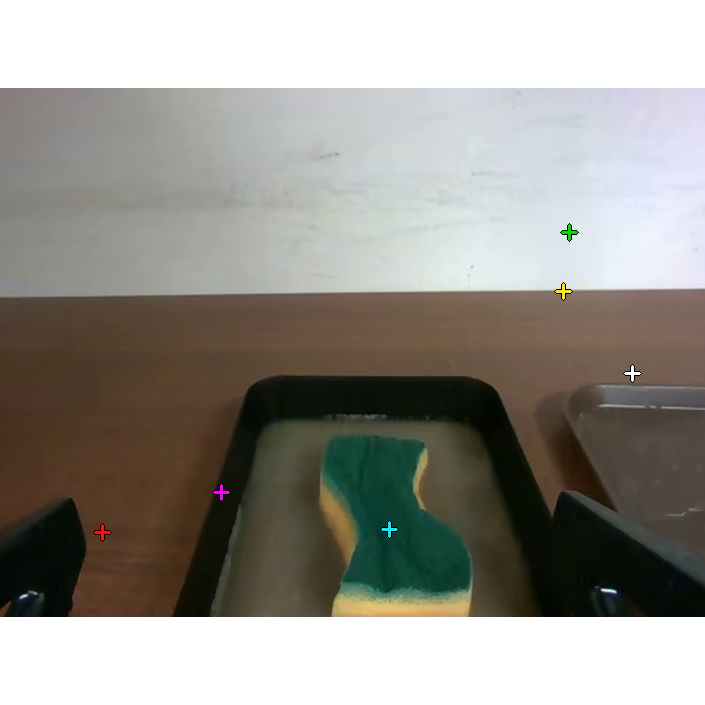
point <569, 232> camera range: 59.5 cm.
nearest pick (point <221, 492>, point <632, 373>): Point <221, 492>.
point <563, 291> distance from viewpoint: 62.6 cm.
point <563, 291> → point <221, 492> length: 51.4 cm.
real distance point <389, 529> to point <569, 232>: 47.8 cm.
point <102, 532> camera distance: 29.3 cm.
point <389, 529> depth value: 26.0 cm.
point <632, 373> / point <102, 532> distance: 45.9 cm.
